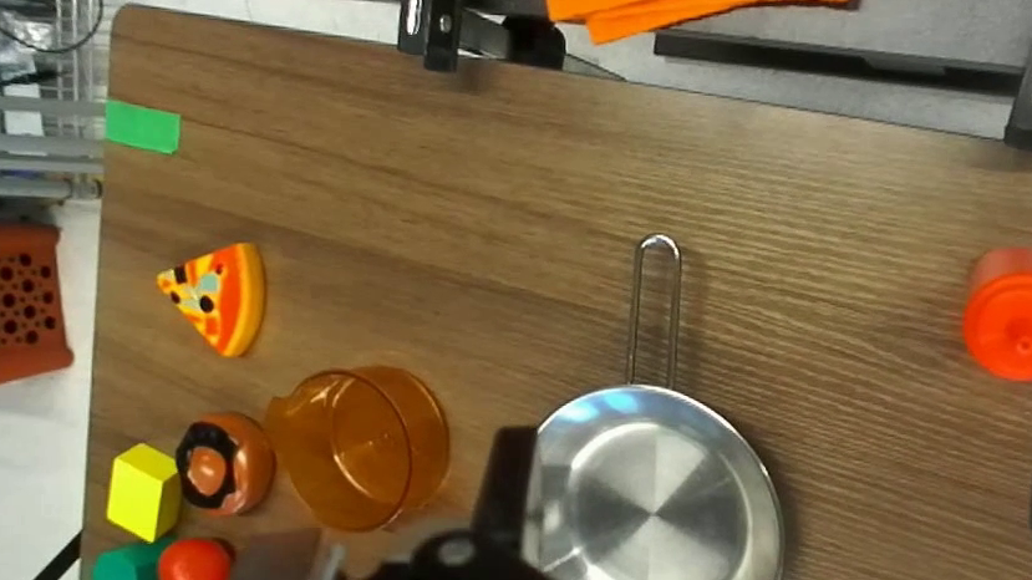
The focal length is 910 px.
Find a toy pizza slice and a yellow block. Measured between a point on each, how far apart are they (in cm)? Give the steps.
Toy pizza slice: at (211, 285), depth ~ 51.4 cm
Yellow block: at (145, 484), depth ~ 54.4 cm
Gap across the image ~ 12.8 cm
Depth gap = 54.4 - 51.4 = 3.0 cm
Total distance = sqrt(gap across the image**2 + depth gap**2) = sqrt(12.8**2 + 3.0**2) = 13.1 cm
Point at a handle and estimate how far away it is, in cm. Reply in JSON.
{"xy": [654, 242], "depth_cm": 40.7}
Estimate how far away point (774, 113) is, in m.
0.397
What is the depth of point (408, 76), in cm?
46.5
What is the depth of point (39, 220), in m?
1.543
